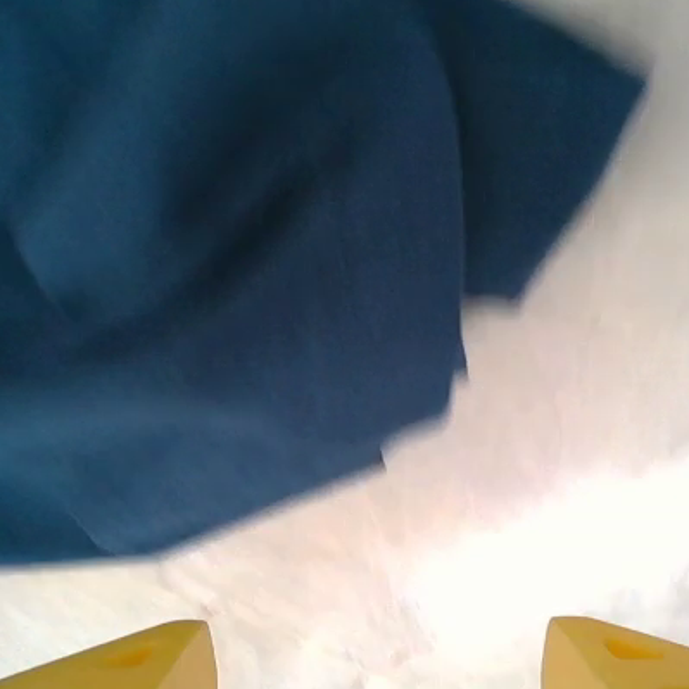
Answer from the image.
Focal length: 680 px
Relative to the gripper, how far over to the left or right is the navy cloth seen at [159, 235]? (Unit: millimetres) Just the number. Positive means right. -49
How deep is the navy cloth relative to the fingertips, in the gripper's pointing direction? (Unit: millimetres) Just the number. 86
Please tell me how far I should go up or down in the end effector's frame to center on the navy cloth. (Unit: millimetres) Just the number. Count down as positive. -38
